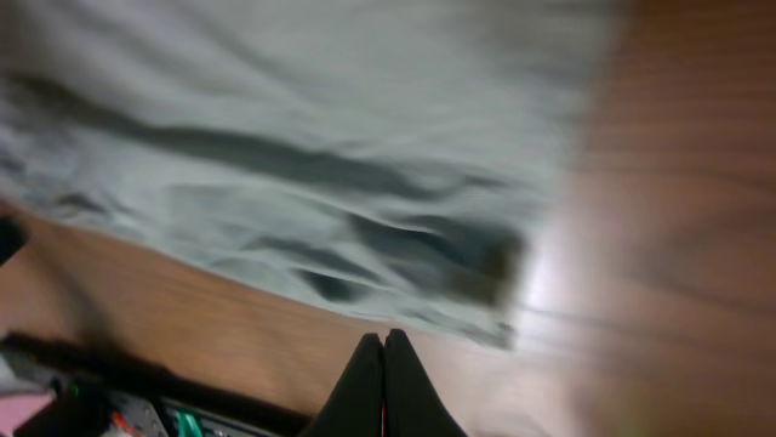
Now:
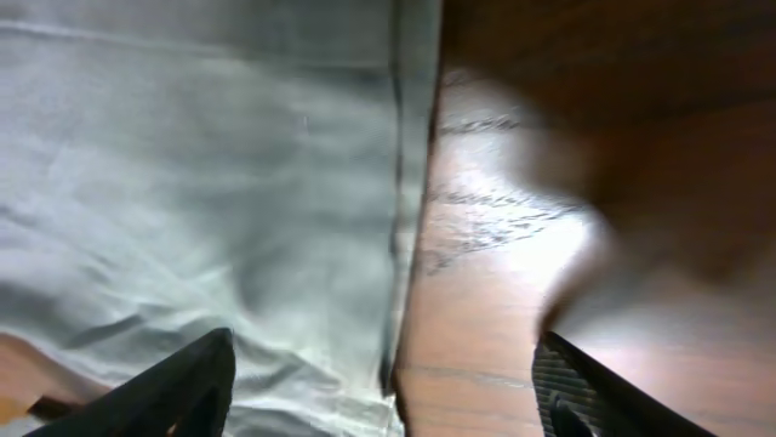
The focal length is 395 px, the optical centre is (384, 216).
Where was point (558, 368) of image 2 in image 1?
on the gripper
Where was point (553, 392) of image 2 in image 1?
on the gripper
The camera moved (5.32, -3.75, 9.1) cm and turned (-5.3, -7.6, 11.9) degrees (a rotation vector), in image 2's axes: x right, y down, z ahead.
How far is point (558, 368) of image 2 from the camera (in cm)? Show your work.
In image 1: it moves with the camera, so can't triangulate
Estimated depth ≈ 8.3 cm
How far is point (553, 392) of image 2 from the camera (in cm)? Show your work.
In image 1: it moves with the camera, so can't triangulate
Estimated depth ≈ 8.5 cm
